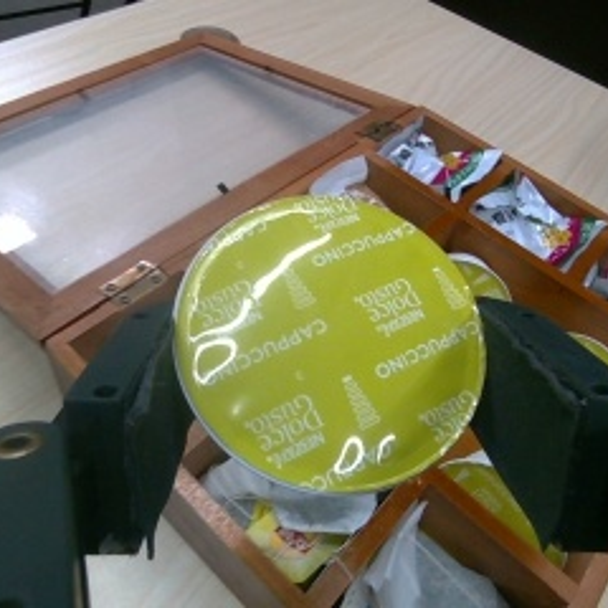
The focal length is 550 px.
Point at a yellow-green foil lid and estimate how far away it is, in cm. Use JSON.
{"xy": [330, 348], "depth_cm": 9.1}
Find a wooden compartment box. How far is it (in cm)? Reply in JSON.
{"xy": [117, 201], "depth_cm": 31.7}
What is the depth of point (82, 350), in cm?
20.7
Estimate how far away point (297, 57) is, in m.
0.46
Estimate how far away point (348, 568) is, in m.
0.17
